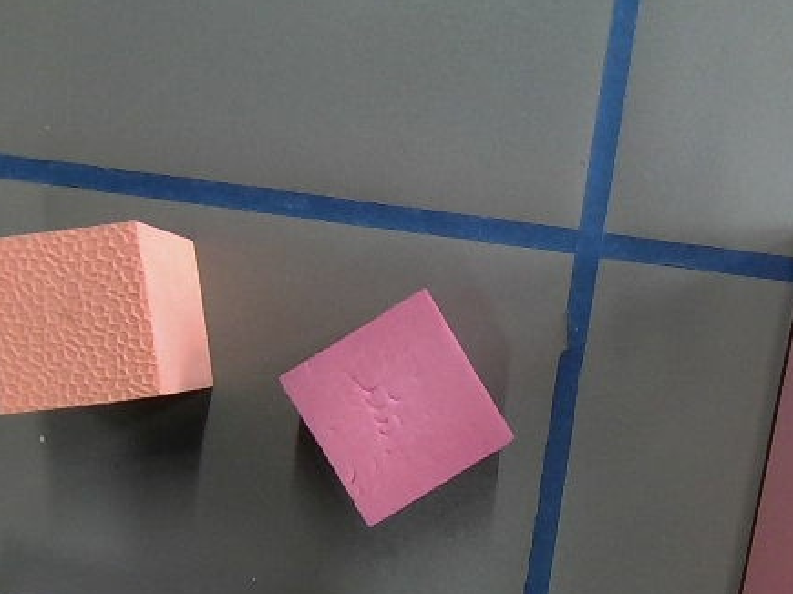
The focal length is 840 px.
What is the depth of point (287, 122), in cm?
33.9
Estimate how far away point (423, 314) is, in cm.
28.8
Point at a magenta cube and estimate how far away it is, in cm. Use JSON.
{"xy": [392, 401], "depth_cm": 29.1}
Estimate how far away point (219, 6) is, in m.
0.335
